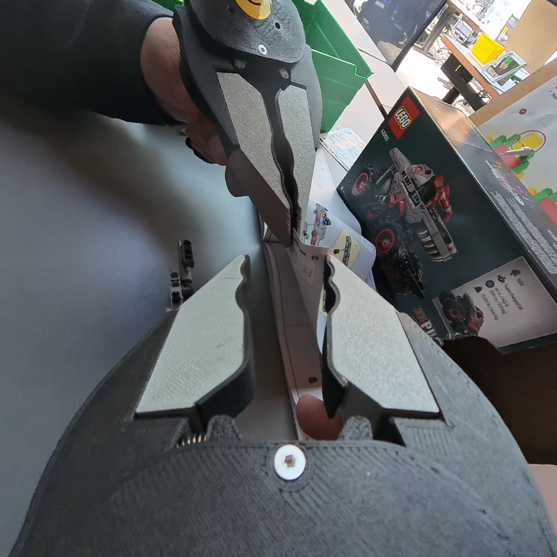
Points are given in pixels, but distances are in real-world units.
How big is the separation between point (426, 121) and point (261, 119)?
7.24 inches

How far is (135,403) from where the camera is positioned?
0.212 ft

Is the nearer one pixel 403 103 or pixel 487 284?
pixel 487 284

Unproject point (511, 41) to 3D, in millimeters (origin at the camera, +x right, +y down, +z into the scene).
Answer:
(1402, -1421, 1532)

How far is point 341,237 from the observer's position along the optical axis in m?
0.25

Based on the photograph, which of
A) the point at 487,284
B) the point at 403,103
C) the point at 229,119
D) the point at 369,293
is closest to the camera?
the point at 369,293

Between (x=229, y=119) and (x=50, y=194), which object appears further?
(x=50, y=194)

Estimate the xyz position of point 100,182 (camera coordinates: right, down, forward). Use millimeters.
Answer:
(-162, -88, 248)

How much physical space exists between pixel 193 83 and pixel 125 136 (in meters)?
0.19

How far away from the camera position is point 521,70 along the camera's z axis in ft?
5.24

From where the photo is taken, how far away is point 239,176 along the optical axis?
160 millimetres

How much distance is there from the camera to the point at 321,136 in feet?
1.43

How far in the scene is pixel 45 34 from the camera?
0.21 meters

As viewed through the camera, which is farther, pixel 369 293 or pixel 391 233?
pixel 391 233

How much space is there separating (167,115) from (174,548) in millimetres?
278

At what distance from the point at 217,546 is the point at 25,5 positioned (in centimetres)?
34.0

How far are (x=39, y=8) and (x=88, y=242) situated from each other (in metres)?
0.17

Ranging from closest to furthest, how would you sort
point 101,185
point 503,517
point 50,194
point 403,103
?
point 503,517, point 50,194, point 101,185, point 403,103

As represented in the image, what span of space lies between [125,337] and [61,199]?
134mm

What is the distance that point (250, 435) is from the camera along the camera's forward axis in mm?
189

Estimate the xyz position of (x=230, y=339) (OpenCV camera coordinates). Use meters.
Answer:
(-0.015, 0.019, 0.083)

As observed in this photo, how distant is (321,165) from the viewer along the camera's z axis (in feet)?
1.27

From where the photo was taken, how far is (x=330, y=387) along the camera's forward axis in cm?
7.4
